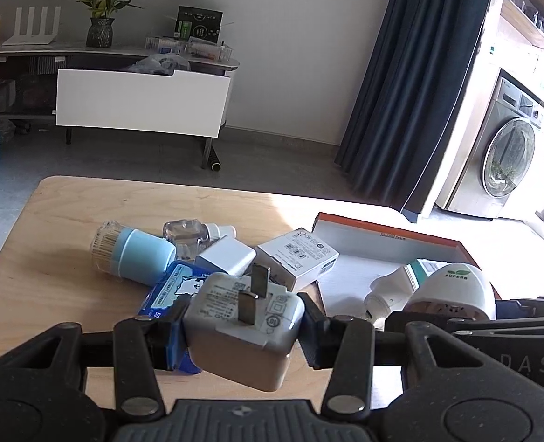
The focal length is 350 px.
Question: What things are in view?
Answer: Black gripper, wooden table, small boxes, clear bottle, bin, dark curtain, washing machine, desk, plant

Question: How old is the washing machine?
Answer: I can't tell the washing machine's age from a photo.

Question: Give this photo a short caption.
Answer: Gripper over a cluttered wooden table

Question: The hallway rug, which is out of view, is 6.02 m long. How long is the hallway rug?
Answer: The hallway rug is 6.02 m long.

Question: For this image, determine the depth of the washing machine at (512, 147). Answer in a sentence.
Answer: Looking through the camera, the washing machine at (512, 147) is about 1.592 m away.

